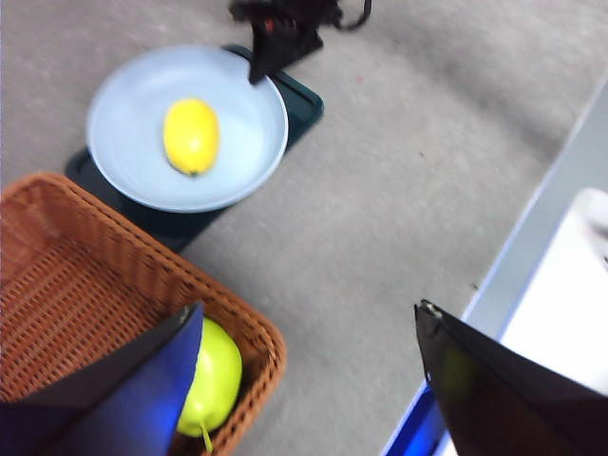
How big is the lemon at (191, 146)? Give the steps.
Real size ≈ 8.2 cm
Edge pixels: (191, 98), (191, 174)
Size in the image = 174 - 98 = 76 px
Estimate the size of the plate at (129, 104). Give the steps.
Real size ≈ 21.0 cm
Edge pixels: (87, 129), (287, 129)
Size in the image = 287 - 87 = 200 px
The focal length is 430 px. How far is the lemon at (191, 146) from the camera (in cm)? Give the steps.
Depth = focal length · real size / size in the image = 430 · 8.2 / 76 = 46.4 cm
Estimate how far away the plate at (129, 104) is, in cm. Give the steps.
Depth = focal length · real size / size in the image = 430 · 21.0 / 200 = 45.1 cm
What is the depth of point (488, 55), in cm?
58.1
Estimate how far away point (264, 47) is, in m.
0.48
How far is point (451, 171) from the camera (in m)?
0.49
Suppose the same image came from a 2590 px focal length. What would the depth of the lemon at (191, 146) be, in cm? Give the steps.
Depth = focal length · real size / size in the image = 2590 · 8.2 / 76 = 279.4 cm
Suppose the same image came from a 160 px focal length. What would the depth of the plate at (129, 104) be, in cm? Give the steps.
Depth = focal length · real size / size in the image = 160 · 21.0 / 200 = 16.8 cm
